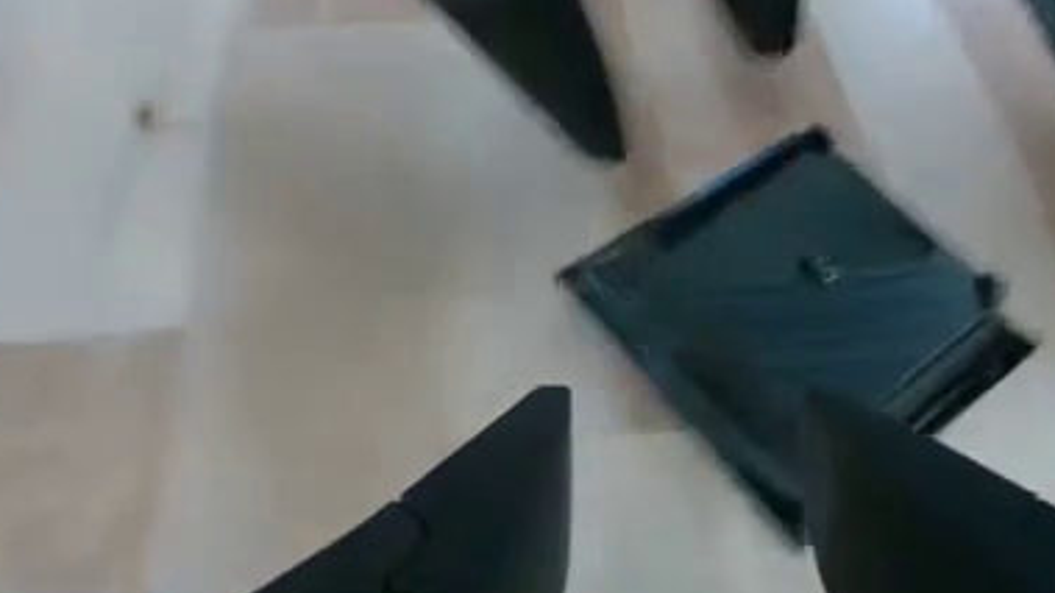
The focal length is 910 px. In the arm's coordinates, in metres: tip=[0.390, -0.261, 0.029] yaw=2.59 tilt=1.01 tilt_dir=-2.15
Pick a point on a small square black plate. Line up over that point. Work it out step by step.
Small square black plate: at (780, 293)
Going straight down, the gripper lands at: (667, 543)
Error right in the image ≈ 0.021 m
Error up in the image ≈ 0.044 m
Image right, in the arm's axes = (cos(yaw), sin(yaw)) = (cos(2.59), sin(2.59)) = (-0.852, 0.524)
Image up, in the arm's axes = (-sin(yaw), cos(yaw)) = (-0.524, -0.852)
Move = error right · image right + error up · image up = 0.021 · (-0.852, 0.524) + 0.044 · (-0.524, -0.852) = (-0.041, -0.026) m
Goal = tip + move = (0.390, -0.261) + (-0.041, -0.026) = (0.349, -0.287) m
Distance to move = √((-0.041)² + (-0.026)²) = 0.049 m
Lined up already (within 0.02 m)? 0.049 ≥ 0.02, so no
